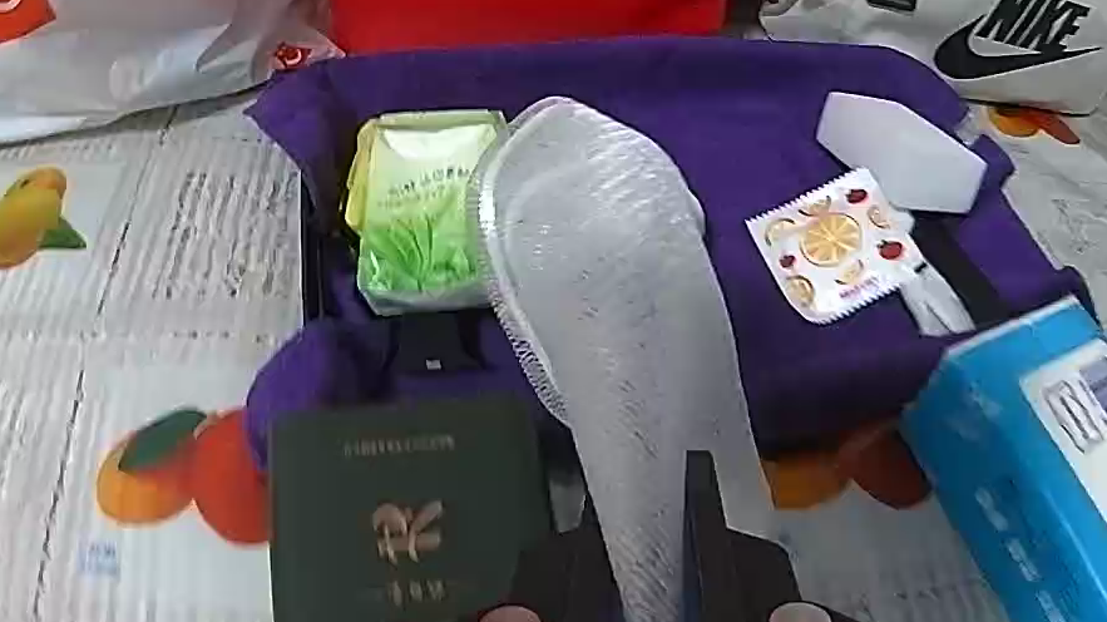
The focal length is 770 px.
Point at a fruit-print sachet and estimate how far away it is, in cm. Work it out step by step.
Location: (829, 261)
Opposite edges: (775, 281), (899, 215)
Apparent size = sqrt((899 - 775)^2 + (281 - 215)^2) = 140 px
Real size: about 6.6 cm
Depth = focal length * real size / apparent size = 770 * 6.6 / 140 = 36.3 cm
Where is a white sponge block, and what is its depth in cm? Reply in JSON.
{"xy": [898, 148], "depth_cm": 36.3}
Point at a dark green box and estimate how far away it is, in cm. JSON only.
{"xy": [390, 537], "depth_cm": 18.2}
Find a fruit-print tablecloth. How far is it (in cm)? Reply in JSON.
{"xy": [33, 411], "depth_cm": 23.2}
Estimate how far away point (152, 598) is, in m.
0.204
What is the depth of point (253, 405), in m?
0.227
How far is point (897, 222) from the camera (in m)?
0.341
